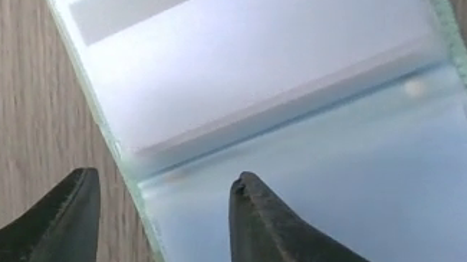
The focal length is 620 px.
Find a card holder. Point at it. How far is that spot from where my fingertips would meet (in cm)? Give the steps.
Where the fingertips would meet: at (159, 185), depth ≈ 14.9 cm
Card holder: at (275, 45), depth ≈ 16.8 cm
Forward = object depth − fingertip depth = 16.8 − 14.9 = 1.9 cm
Right of the fingertips ≈ 3.1 cm
Down from the fingertips ≈ -3.5 cm
Total distance = √(forward² + right² + down²) = √(1.9² + 3.1² + (-3.5)²) = 5.0 cm
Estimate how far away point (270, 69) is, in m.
0.169
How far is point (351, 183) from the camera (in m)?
0.170
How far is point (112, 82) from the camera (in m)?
0.177
